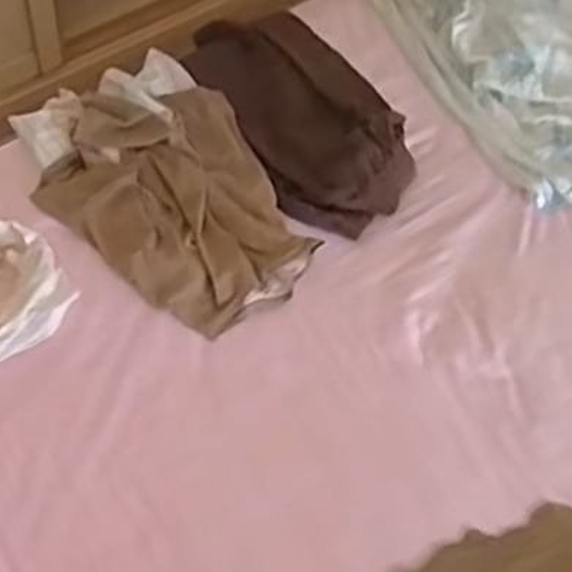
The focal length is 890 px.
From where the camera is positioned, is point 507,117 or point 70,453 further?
point 507,117

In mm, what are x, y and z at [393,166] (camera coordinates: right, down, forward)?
(132, -146, 1128)

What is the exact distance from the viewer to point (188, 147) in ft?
3.684

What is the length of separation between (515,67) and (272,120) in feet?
1.079

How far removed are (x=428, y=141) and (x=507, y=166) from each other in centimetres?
10.6

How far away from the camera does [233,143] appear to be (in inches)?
45.47

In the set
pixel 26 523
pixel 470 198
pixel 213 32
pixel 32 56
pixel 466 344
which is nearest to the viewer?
pixel 26 523

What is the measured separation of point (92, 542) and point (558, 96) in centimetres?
82.7

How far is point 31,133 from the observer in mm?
1148

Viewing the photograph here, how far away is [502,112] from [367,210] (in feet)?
0.810

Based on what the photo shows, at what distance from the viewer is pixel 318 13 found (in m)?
1.332

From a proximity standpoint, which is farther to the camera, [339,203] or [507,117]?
[507,117]

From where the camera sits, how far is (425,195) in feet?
3.812

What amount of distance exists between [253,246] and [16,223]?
280mm

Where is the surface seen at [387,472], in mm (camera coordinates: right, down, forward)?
(108, 197, 936)

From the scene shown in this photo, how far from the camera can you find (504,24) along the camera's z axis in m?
1.265

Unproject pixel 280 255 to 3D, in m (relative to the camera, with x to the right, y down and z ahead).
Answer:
(-0.008, -0.035, 1.060)

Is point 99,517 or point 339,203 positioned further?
point 339,203

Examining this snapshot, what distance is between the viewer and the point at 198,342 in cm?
101.7

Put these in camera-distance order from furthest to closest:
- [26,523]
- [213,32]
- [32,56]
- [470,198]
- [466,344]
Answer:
[32,56] > [213,32] > [470,198] > [466,344] > [26,523]

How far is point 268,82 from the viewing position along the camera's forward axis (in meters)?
1.204

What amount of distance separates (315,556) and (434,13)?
0.775 meters

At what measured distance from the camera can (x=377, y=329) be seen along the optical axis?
1039mm
